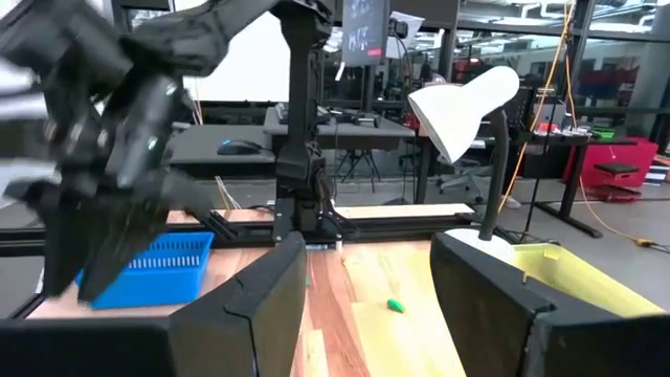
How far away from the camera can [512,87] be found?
1.679 feet

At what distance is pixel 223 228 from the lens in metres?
0.595

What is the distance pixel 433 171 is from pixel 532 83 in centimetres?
139.4

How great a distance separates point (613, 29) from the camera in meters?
3.715

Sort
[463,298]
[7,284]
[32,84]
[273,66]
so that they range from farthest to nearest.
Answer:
1. [273,66]
2. [7,284]
3. [32,84]
4. [463,298]

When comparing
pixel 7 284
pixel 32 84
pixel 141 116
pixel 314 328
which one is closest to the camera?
pixel 32 84

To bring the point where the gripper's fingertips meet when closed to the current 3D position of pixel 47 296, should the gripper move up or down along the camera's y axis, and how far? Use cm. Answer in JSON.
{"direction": "down", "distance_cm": 7.2}

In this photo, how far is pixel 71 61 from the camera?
0.824 ft

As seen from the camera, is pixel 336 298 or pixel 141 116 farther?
pixel 336 298

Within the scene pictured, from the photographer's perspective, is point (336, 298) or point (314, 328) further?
point (336, 298)

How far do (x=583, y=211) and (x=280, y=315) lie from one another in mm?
3878

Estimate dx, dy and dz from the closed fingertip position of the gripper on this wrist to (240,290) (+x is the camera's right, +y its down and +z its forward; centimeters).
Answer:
(-3.0, 0.1, -4.3)

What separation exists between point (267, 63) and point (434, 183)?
6.521ft

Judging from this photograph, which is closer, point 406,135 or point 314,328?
point 314,328

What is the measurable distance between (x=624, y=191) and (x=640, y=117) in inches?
53.96

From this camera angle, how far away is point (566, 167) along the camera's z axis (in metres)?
3.530

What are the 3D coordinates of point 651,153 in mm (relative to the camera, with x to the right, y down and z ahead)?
(3137, -357, 3417)

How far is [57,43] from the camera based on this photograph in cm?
24.2

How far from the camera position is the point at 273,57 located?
293.5cm

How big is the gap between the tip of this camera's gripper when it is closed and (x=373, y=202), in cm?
293.7

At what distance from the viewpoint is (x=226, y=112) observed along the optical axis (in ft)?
9.779

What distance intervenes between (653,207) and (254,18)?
433.2cm

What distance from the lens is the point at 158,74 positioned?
1.032 feet

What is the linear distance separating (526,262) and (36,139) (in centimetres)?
59.7

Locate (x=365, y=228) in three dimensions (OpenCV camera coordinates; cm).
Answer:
(4.7, 7.9, 66.9)

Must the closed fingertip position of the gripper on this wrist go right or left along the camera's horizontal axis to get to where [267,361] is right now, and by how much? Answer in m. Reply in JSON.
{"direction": "left", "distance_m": 0.025}

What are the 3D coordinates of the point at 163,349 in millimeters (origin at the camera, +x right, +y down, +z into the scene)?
(-18, 17, 35)
